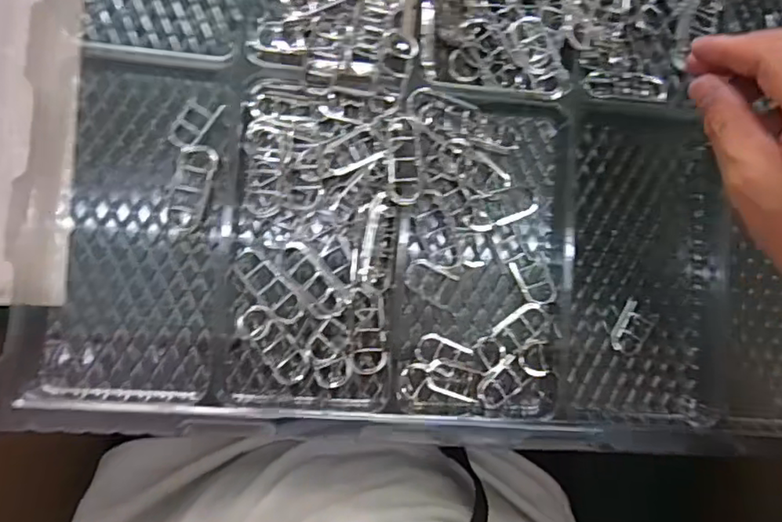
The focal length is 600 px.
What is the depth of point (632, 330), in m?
0.385
